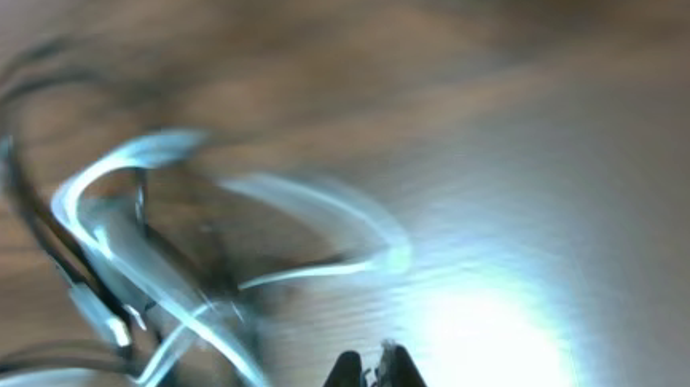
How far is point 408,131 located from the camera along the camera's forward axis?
6.95 inches

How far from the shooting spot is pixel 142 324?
0.246 meters

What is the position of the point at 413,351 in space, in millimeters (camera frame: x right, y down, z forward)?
(27, 62, 199)

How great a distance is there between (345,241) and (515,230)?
6.3 cm

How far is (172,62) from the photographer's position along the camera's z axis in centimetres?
20.2

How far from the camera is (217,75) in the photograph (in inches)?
7.74

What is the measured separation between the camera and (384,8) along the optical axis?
16.9cm

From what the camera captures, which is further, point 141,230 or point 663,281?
point 141,230

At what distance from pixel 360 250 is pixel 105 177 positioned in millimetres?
119

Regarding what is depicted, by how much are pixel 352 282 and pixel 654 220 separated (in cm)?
10.6

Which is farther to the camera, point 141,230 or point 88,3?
point 141,230

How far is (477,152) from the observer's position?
0.170 m

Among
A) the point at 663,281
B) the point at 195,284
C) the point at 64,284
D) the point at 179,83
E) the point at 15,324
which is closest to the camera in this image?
the point at 663,281

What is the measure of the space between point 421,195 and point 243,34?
0.086 metres

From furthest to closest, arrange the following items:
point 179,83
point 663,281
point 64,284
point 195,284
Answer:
1. point 64,284
2. point 195,284
3. point 179,83
4. point 663,281

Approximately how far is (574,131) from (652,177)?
27 mm

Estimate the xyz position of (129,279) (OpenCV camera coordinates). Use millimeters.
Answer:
(-100, 40, 241)

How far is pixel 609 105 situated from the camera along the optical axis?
153 millimetres

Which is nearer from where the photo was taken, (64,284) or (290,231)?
(290,231)

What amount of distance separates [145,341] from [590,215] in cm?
20.5

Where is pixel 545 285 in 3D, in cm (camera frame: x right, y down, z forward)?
(6.9, 3.2, 17.4)

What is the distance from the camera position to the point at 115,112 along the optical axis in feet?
0.713

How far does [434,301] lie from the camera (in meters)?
0.190
